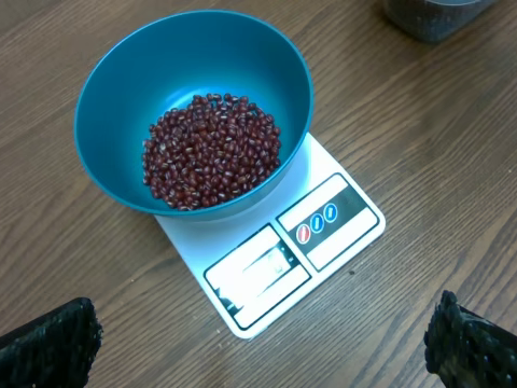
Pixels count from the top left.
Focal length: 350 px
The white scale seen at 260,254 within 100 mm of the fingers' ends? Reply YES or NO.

NO

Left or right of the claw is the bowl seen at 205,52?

left

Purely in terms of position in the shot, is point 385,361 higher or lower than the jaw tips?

lower

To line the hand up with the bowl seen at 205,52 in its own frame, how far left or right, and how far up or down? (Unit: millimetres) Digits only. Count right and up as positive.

(-55, 50)

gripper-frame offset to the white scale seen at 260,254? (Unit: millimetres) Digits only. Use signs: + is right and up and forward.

(-7, -95, 161)

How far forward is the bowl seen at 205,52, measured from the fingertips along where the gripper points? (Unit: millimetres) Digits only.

251

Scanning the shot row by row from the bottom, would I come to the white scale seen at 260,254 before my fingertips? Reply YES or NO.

NO

